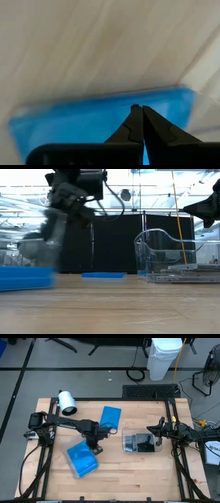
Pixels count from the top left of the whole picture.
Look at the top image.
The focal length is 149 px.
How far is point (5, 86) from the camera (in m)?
0.140
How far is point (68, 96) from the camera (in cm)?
16.4
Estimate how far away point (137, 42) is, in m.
0.158
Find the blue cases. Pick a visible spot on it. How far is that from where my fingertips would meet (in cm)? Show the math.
Where the fingertips would meet: pixel (140, 110), depth ≈ 11.0 cm
Blue cases: pixel (116, 103), depth ≈ 17.9 cm
Forward = object depth − fingertip depth = 17.9 − 11.0 = 6.9 cm
Right of the fingertips ≈ -2.3 cm
Down from the fingertips ≈ 0.4 cm
Total distance = √(forward² + right² + down²) = √(6.9² + (-2.3)² + 0.4²) = 7.3 cm
